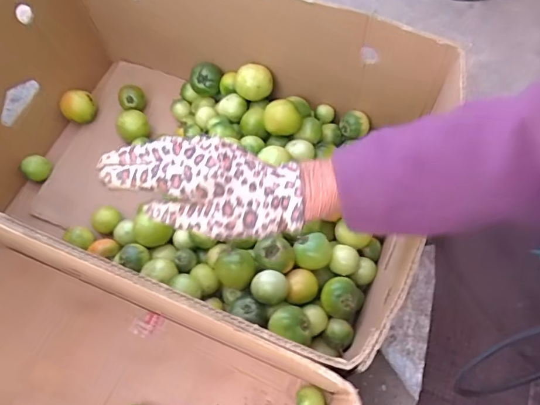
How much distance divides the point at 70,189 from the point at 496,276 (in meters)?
0.568

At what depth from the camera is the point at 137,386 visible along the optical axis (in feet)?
1.707

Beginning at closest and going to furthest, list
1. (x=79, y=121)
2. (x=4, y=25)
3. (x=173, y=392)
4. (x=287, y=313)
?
(x=287, y=313)
(x=173, y=392)
(x=4, y=25)
(x=79, y=121)

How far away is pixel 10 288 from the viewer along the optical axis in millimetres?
567

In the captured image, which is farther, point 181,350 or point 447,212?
point 181,350

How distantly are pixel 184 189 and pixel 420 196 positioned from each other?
0.180m

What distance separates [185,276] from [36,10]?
16.48 inches

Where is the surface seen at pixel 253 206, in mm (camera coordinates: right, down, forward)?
(-12, 3, 329)

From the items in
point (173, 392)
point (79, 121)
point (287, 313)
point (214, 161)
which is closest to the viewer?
point (214, 161)

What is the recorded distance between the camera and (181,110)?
65.6cm

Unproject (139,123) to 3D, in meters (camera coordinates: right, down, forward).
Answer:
(-0.189, -0.114, 0.630)

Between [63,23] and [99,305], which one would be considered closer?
[99,305]

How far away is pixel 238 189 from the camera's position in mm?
322

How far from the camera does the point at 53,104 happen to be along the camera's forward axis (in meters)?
0.653

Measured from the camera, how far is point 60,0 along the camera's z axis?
0.594 meters

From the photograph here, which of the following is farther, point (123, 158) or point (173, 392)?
point (173, 392)

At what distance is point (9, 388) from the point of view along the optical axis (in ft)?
1.722

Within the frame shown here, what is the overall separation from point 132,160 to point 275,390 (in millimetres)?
319

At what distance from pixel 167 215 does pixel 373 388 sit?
1.132 feet

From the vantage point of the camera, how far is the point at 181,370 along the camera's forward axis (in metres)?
0.524

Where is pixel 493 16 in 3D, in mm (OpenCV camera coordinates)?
(409, -341, 798)

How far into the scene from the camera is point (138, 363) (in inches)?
20.92

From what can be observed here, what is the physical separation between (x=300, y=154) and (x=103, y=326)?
32.9cm
